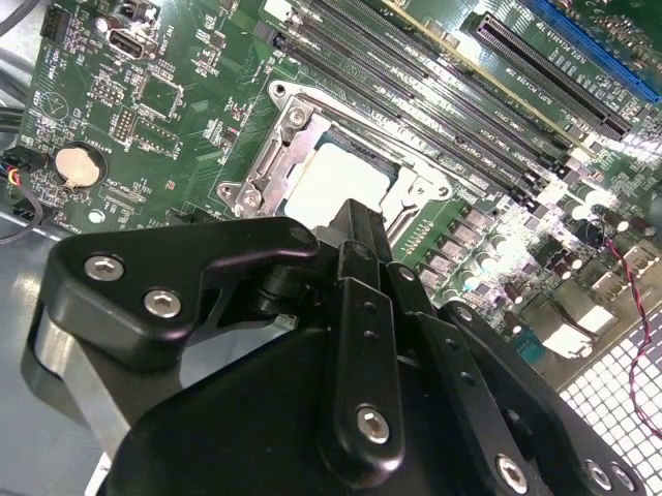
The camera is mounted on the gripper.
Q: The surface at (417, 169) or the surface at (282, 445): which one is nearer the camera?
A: The surface at (282, 445).
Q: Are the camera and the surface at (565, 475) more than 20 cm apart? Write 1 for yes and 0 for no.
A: 0
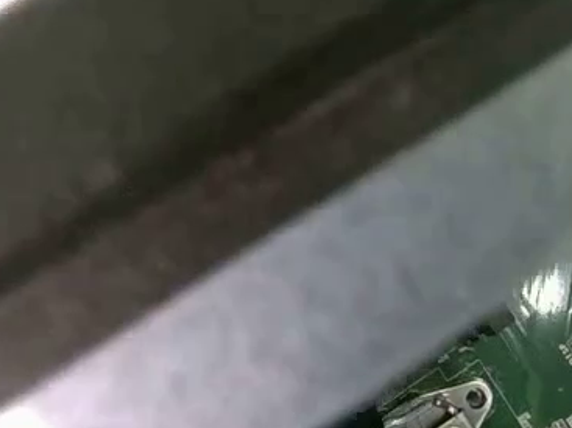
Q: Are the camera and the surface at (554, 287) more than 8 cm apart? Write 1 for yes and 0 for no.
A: 1
